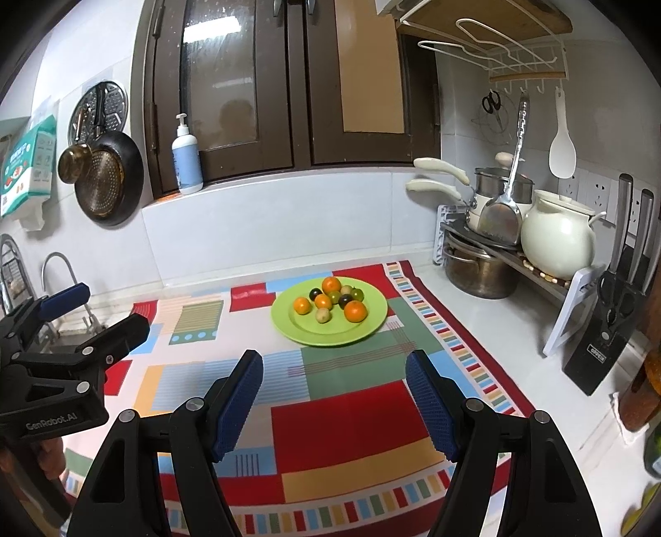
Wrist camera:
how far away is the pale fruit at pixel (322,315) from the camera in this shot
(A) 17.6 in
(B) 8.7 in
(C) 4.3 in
A

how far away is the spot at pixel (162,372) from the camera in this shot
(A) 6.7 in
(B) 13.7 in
B

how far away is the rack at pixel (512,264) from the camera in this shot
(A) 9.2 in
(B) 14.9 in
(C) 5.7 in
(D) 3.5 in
B

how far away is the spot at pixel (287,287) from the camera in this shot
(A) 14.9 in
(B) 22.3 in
B

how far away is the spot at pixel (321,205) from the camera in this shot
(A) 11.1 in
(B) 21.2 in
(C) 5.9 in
B

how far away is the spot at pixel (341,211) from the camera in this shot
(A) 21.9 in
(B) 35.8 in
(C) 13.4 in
A

